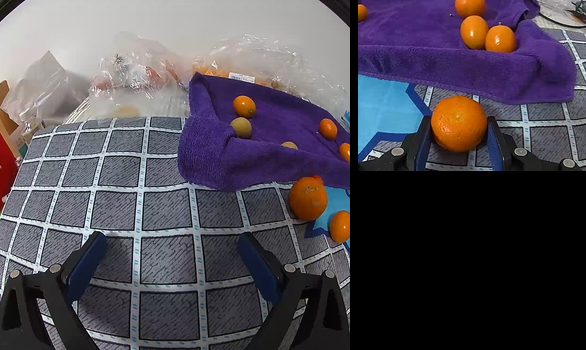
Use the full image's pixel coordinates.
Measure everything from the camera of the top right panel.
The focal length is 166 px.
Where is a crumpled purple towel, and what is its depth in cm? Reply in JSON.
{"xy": [428, 35], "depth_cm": 19.9}
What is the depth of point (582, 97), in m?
0.132
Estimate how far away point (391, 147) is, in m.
0.115
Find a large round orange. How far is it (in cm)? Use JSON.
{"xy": [459, 123], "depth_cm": 10.0}
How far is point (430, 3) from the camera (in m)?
0.266
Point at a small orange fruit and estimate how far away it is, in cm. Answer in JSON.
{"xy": [358, 13], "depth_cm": 22.9}
